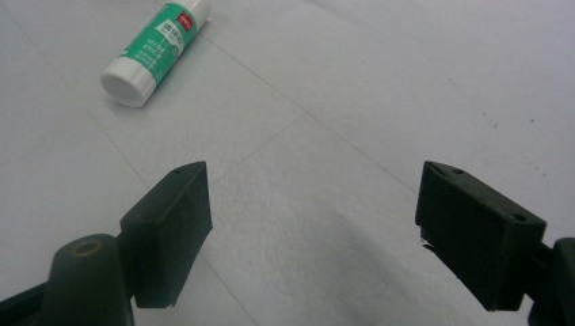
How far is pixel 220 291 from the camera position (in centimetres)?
12.3

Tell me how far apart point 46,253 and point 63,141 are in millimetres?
64

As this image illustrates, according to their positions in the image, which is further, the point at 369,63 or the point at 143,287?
the point at 369,63

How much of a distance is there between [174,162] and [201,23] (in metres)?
0.108

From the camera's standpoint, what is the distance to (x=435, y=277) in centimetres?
12.6

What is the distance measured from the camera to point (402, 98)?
182mm

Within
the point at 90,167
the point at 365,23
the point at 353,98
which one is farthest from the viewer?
the point at 365,23

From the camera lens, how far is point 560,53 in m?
0.204

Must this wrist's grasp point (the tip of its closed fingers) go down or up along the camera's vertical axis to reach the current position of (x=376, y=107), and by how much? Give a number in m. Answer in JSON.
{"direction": "up", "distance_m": 0.039}

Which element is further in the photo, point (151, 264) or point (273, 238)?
point (273, 238)

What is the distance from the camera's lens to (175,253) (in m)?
0.072

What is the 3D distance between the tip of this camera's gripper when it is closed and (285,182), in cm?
3.9

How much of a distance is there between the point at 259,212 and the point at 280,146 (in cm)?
4.0

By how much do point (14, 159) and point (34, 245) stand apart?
5.6 centimetres

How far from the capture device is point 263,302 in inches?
4.77

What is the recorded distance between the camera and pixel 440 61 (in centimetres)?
20.0

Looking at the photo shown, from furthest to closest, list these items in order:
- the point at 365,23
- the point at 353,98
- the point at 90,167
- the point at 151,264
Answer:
the point at 365,23 → the point at 353,98 → the point at 90,167 → the point at 151,264

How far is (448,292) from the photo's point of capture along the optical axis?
0.123 metres

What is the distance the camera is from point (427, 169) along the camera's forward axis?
3.57 inches

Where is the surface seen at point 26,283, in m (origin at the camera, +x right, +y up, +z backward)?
(-0.111, -0.051, -0.125)

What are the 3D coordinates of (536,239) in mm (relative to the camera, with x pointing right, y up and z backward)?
(55, -17, -64)

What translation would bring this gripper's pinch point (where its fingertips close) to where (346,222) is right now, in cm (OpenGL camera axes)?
(1.9, -2.2, -2.7)

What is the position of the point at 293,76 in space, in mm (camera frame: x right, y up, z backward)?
(4, 56, -192)

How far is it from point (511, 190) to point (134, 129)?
205mm

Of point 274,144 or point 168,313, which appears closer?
point 168,313

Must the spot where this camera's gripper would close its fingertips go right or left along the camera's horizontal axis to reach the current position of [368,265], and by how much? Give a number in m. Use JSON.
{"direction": "right", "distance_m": 0.027}
